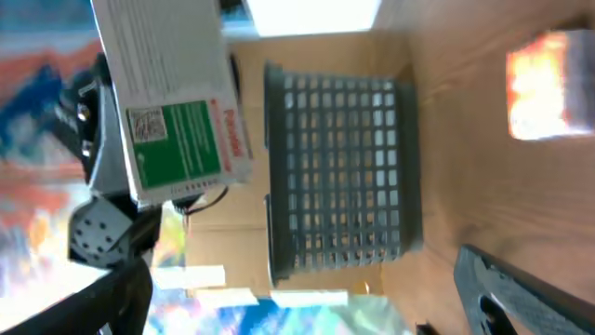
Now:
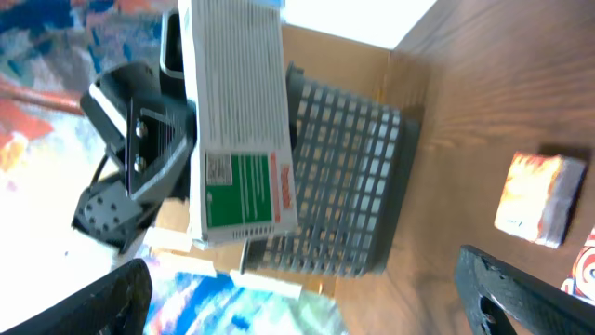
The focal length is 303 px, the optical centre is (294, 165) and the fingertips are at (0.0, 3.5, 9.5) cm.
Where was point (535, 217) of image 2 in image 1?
[557, 109]
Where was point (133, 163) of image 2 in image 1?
[81, 150]
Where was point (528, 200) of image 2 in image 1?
[542, 93]
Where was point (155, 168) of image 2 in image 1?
[97, 143]
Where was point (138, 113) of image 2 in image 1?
[78, 97]
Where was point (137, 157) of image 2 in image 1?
[84, 143]
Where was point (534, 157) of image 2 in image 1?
[530, 45]
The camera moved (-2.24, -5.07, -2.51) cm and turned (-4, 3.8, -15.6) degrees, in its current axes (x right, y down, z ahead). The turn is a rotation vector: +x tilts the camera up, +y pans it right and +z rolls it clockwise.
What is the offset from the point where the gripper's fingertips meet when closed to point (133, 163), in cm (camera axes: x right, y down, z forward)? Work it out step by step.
Match in image 1: (81, 150)
Lens distortion: small
With the camera's turn undone = (81, 150) rotated by (4, -3.8, 15.6) degrees = (62, 64)
Disparity in y = 64 − 163 = -99 px
Pixels from centre = 64 − 165 = -101 px
Depth = (focal length × move down − pixels from centre × move ahead) ÷ disparity = (303 × (-5.07) − (-101) × (-2.51)) ÷ (-99) = (-1536.21 − 253.51) ÷ (-99) = -1789.72 ÷ (-99) = 18.1 cm
Right of the camera = (x − centre x) × depth ÷ focal length = (133 − 294) × 18.1 ÷ 303 = -9.6 cm
Down from the camera = (y − centre y) × depth ÷ focal length = (163 − 165) × 18.1 ÷ 303 = -0.1 cm
Offset = (right, down, depth) − fingertips = (-9.6, -0.1, 18.1) − (0.0, 3.5, 9.5) = (-9.6, -3.6, 8.6) cm
Would closing now pinch that exact spot? no
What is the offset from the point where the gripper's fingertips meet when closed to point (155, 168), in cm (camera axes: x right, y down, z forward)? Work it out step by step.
Match in image 1: (97, 143)
Lens distortion: small
With the camera's turn undone = (97, 143) rotated by (4, -3.8, 15.6) degrees = (81, 62)
Disparity in y = 62 − 168 = -106 px
Pixels from centre = 62 − 165 = -103 px
Depth = (focal length × move down − pixels from centre × move ahead) ÷ disparity = (303 × (-5.07) − (-103) × (-2.51)) ÷ (-106) = (-1536.21 − 258.53) ÷ (-106) = -1794.74 ÷ (-106) = 16.9 cm
Right of the camera = (x − centre x) × depth ÷ focal length = (155 − 294) × 16.9 ÷ 303 = -7.8 cm
Down from the camera = (y − centre y) × depth ÷ focal length = (168 − 165) × 16.9 ÷ 303 = 0.2 cm
Offset = (right, down, depth) − fingertips = (-7.8, 0.2, 16.9) − (0.0, 3.5, 9.5) = (-7.8, -3.3, 7.4) cm
Would closing now pinch that exact spot? no
